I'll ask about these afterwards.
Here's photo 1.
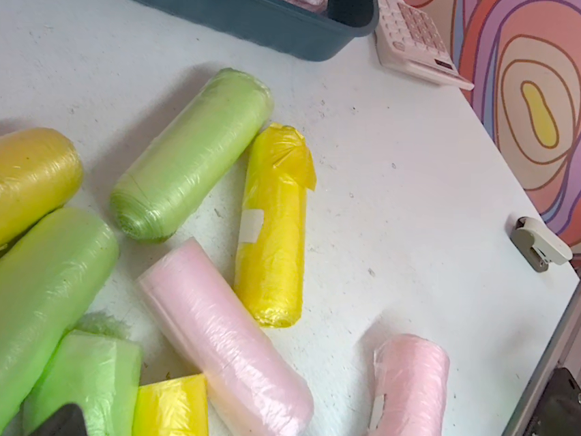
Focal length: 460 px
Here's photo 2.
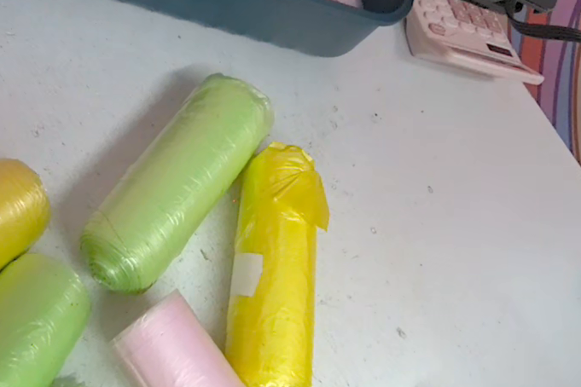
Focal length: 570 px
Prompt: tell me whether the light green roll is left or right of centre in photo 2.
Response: Left.

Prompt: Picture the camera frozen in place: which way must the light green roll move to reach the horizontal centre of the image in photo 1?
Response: Right.

